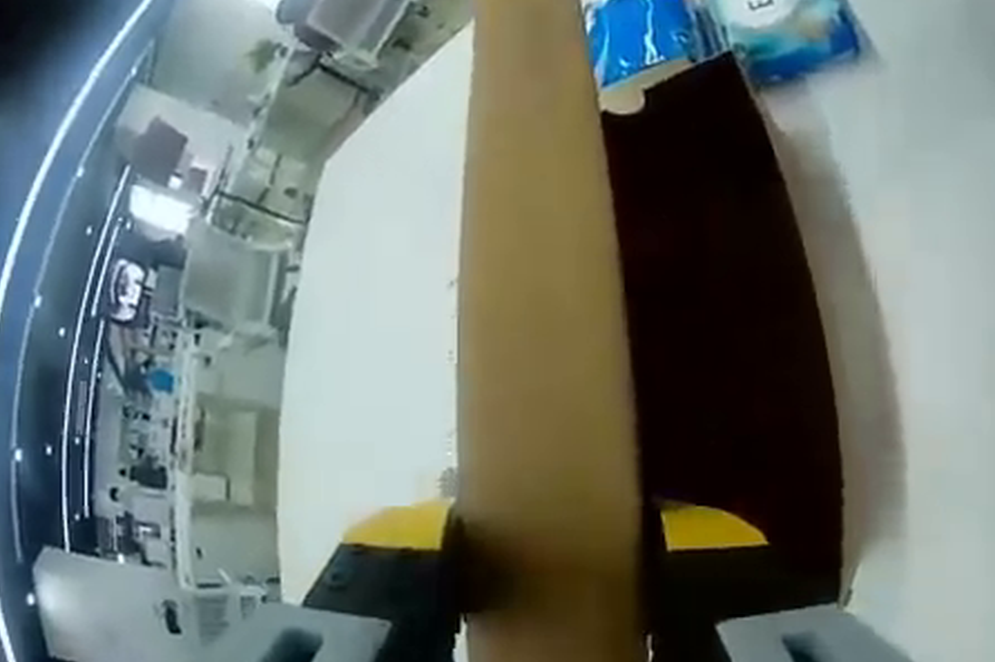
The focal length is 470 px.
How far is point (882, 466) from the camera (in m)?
0.20
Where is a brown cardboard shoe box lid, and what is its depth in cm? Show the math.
Pixel: (545, 359)
Edge pixels: (458, 357), (629, 352)
Size in pixels = sqrt((629 - 458)^2 + (357 - 352)^2) = 171 px
Actual size: about 4.2 cm
Depth = focal length * actual size / size in pixels = 470 * 4.2 / 171 = 11.5 cm
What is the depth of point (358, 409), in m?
0.59
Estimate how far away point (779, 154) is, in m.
0.29
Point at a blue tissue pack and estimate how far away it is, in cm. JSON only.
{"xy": [737, 7], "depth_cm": 27.0}
